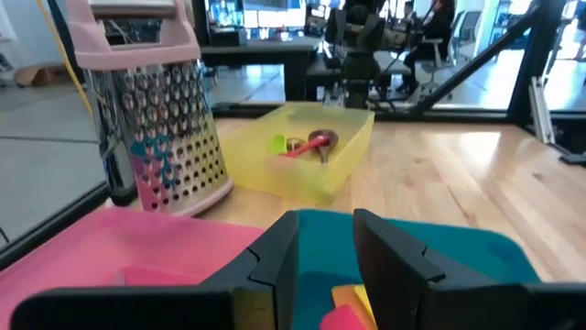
- camera range to the spot at pixel (553, 256) (centimeters): 30.4
- foreground pick, the spot at pixel (29, 218) vs the spot at pixel (387, 177): spot at pixel (387, 177)
- range to the spot at pixel (184, 270) (centimeters): 29.4
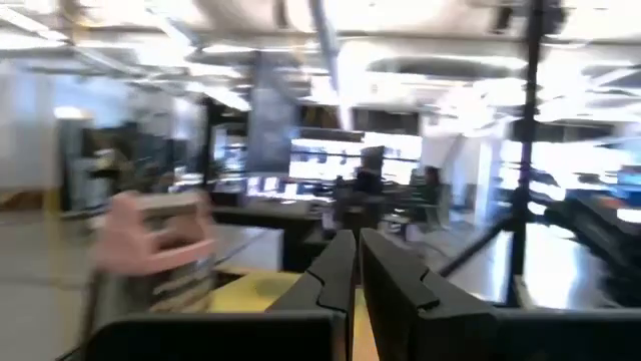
- camera range to the spot at pixel (81, 83) (centimeters): 370.4
- foreground pick, the spot at pixel (563, 43) vs the spot at pixel (102, 160): spot at pixel (102, 160)
- range to the spot at pixel (78, 70) (centimeters): 365.6
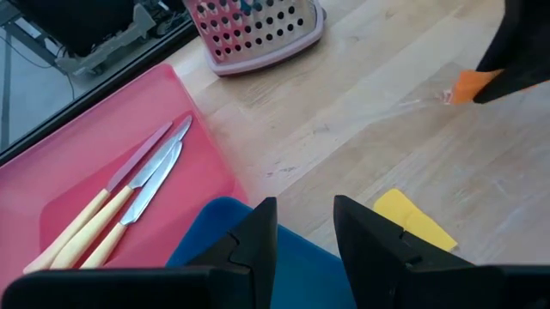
- camera range to the spot at pixel (306, 212) (centimeters): 24.4
- foreground pick, the spot at pixel (37, 138) vs the spot at pixel (362, 238): spot at pixel (362, 238)
- range to the spot at pixel (205, 215) (centimeters): 19.4
